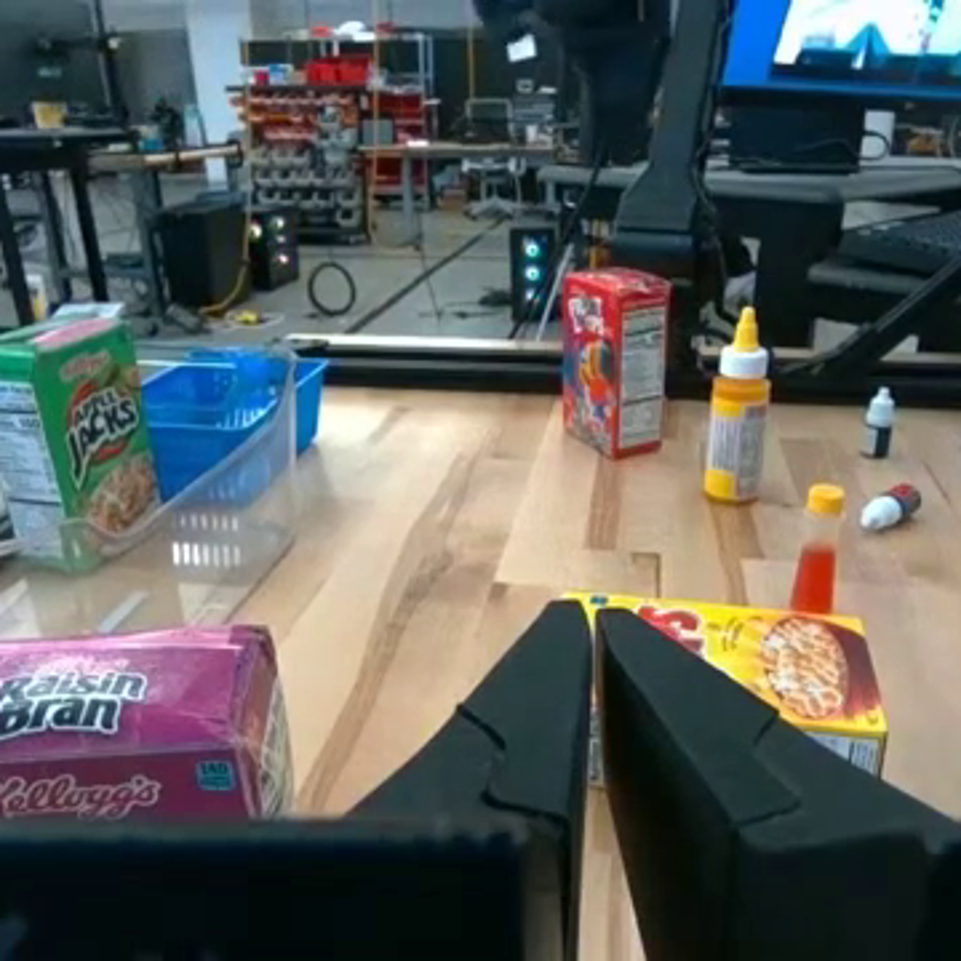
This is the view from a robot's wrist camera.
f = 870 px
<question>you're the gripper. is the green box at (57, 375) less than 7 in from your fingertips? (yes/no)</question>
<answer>No</answer>
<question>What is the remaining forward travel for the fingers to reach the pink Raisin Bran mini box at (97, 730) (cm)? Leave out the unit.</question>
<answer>5.2</answer>
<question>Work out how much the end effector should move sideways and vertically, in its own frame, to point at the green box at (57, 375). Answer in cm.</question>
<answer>24.7 to the left; 4.1 down</answer>
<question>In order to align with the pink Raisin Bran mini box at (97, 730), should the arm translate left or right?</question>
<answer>left</answer>
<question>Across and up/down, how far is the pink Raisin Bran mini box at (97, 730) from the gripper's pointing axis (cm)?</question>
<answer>9.5 to the left; 5.1 down</answer>
